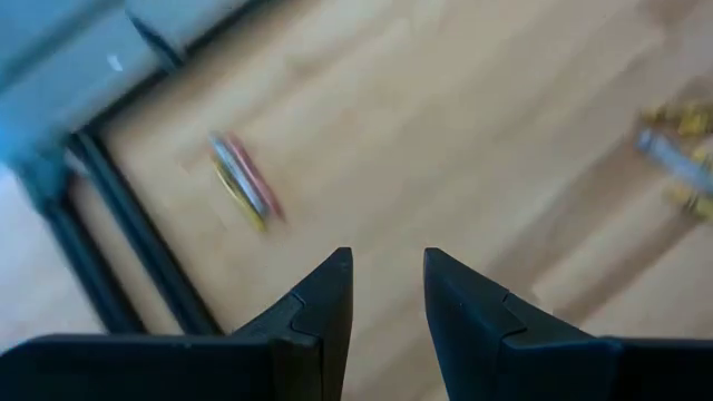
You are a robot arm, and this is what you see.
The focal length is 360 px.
Prompt: Distance of point (474,368) relative to point (79,195) (inches)?
Response: around 15.6 inches

Prompt: Compare the depth of point (79,195) and point (474,368). Which is farther?
Response: point (79,195)

Prompt: i need the depth for point (159,279)
(Unit: inches)
Response: around 12.0 inches

Prompt: i need the depth for point (133,114)
(Unit: inches)
Response: around 14.2 inches

